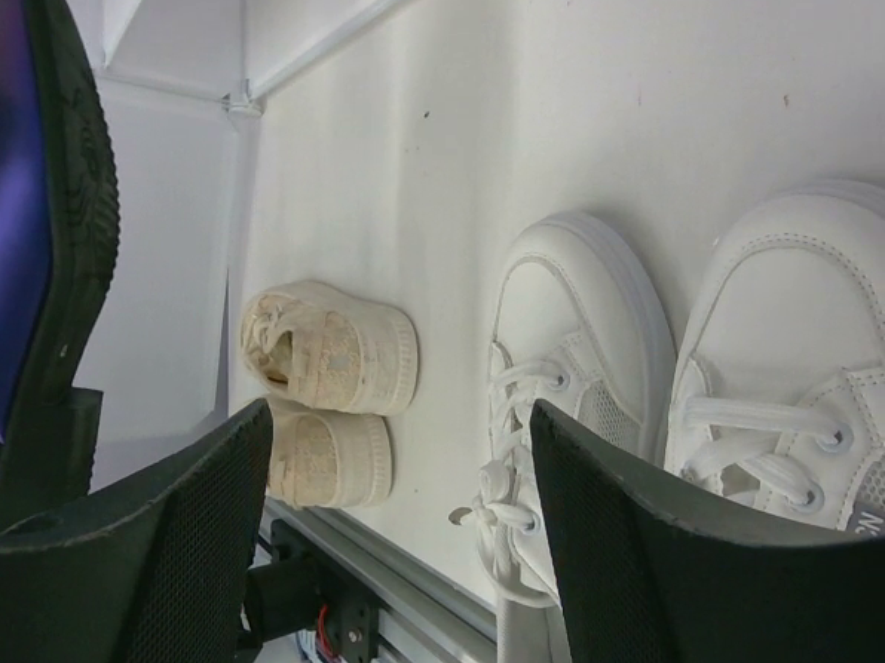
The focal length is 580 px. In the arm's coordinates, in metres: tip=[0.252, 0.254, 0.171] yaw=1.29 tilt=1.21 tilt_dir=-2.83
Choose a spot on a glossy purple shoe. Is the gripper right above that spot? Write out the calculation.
Glossy purple shoe: pixel (25, 195)
Going straight down, the gripper lands at: (663, 386)
Offset right in the picture: about -0.186 m
Offset up in the picture: about 0.086 m
Picture right, in the arm's axes = (cos(yaw), sin(yaw)) = (cos(1.29), sin(1.29)) = (0.277, 0.961)
Picture up, in the arm's axes = (-sin(yaw), cos(yaw)) = (-0.961, 0.277)
Move = offset right * picture right + offset up * picture up = -0.186 * (0.277, 0.961) + 0.086 * (-0.961, 0.277) = (-0.134, -0.155) m
Goal = tip + move = (0.252, 0.254) + (-0.134, -0.155) = (0.118, 0.099) m
Distance to move = sqrt((-0.134)^2 + (-0.155)^2) = 0.205 m
Lined up (within 0.02 m)? 0.205 >= 0.02, so no
